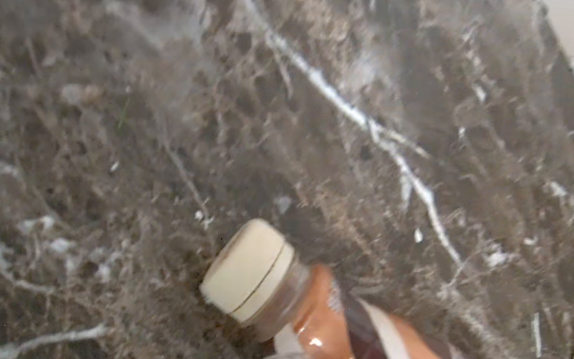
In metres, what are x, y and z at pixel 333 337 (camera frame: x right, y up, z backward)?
(0.016, -0.051, -0.159)

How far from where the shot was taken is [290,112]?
0.719ft

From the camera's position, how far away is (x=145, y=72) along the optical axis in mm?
187

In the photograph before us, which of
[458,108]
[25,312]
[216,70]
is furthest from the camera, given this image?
[458,108]

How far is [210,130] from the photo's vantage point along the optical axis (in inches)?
7.74

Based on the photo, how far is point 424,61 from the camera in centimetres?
27.7

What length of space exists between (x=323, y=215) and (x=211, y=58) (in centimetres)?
7.6

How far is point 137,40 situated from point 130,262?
0.07m

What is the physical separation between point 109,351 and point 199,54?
0.360 ft

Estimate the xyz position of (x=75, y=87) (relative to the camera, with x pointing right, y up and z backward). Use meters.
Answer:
(-0.070, 0.027, -0.173)

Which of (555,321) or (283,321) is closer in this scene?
(283,321)

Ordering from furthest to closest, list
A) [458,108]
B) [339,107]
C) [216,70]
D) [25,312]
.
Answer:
1. [458,108]
2. [339,107]
3. [216,70]
4. [25,312]

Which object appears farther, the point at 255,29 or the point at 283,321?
the point at 255,29

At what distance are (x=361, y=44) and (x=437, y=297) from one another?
0.417 feet

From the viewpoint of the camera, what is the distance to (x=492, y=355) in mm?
260

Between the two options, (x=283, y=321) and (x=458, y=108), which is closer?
(x=283, y=321)

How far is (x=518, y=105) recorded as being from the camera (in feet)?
1.06

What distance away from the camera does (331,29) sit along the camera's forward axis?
9.57 inches

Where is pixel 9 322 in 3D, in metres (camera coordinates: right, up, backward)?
(-0.083, -0.041, -0.145)

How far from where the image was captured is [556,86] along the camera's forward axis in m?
0.36

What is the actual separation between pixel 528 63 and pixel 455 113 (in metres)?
0.10

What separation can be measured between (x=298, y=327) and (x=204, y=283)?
0.04 metres

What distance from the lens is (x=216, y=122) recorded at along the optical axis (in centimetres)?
19.8
